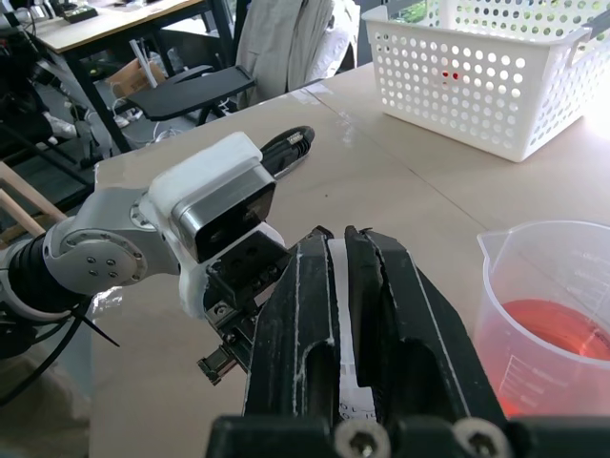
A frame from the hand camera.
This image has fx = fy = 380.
Quick sanity check: the point at (571, 299) more than 9.7 cm out from the camera?
=> Yes.
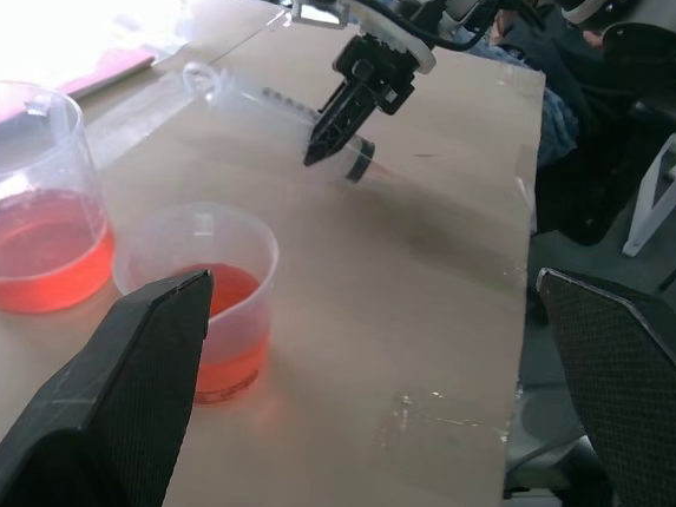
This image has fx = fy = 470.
Quick sanity check: the point at (14, 226) more than 38 cm out from the camera?
=> No.
